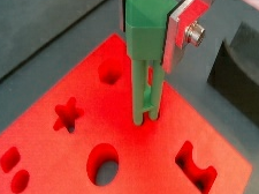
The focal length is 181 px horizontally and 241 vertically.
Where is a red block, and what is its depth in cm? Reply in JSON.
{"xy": [75, 164], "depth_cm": 19.4}
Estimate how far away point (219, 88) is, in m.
0.285
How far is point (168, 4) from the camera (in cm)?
12.8
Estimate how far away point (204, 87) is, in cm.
29.7
